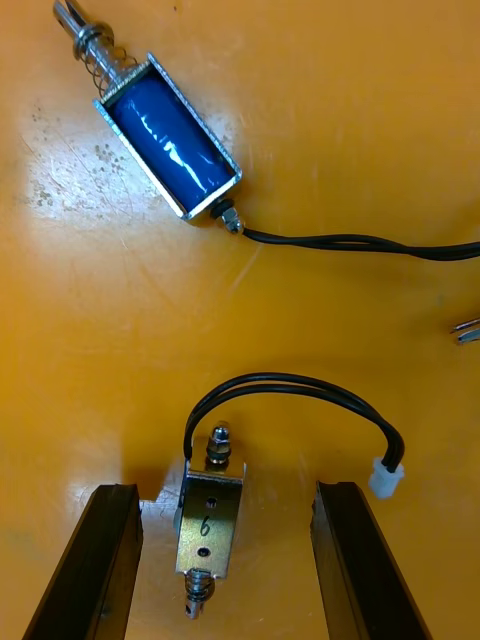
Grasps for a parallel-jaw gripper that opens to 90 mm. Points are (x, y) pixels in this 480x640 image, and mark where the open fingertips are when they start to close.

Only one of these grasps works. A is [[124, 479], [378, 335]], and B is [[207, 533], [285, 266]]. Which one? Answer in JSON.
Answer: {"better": "A", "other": "finger_hits_object"}

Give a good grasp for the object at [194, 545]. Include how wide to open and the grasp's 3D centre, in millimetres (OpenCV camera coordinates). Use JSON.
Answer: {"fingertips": [[132, 398], [304, 519]], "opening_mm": 56, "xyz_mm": [-2, 39, 103]}

